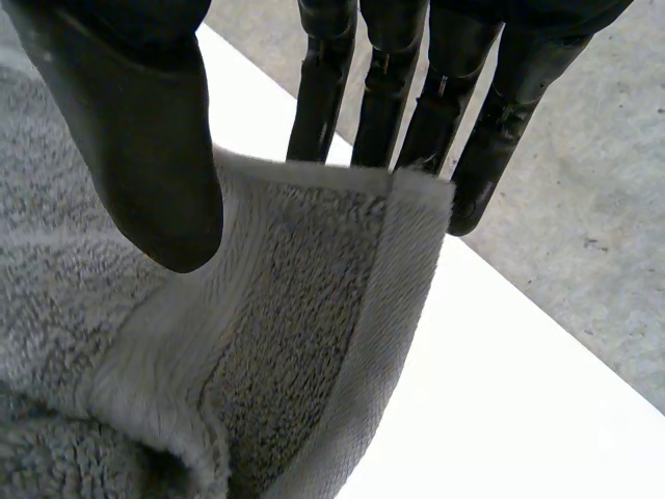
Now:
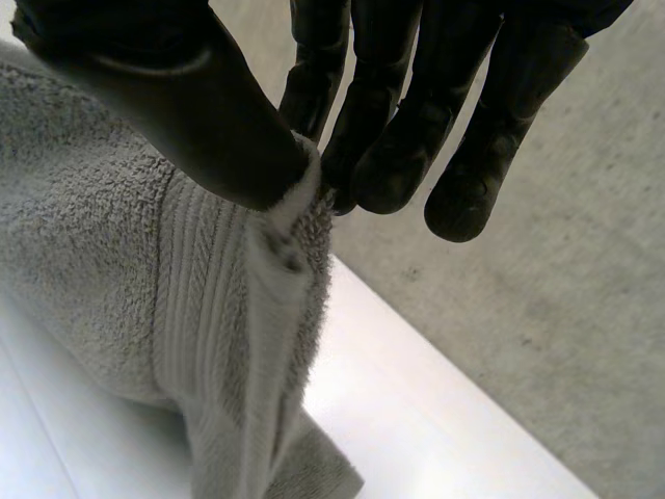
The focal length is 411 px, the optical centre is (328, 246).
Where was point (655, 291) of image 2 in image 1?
out of view
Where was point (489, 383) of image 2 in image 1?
[539, 290]
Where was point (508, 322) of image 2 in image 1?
[570, 219]
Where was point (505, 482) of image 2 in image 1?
[573, 397]
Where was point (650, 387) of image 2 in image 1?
out of view
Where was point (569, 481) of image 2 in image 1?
[627, 394]
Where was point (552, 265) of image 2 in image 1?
[636, 147]
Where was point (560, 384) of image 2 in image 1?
[627, 288]
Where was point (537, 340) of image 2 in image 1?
[605, 239]
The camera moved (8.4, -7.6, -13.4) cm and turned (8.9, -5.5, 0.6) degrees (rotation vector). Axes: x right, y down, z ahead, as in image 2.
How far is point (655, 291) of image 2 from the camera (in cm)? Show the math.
Same point in image 1: out of view, so can't triangulate
Depth ≈ 52.3 cm
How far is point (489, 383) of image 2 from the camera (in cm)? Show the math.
Same point in image 1: (539, 290)
Lens distortion: small
Without the rotation = (539, 290) rotated by (-8.9, 5.5, -0.6) degrees = (600, 358)
Disparity in x = 600 - 489 = 111 px
Pixels from centre = 600 - 328 = 272 px
Depth = (focal length * move right - pixels from centre * move ahead) / disparity = (411 * 8.4 - 272 * (-13.4)) / 111 = (3452.4 - (-3644.8)) / 111 = 7097.2 / 111 = 63.9 cm
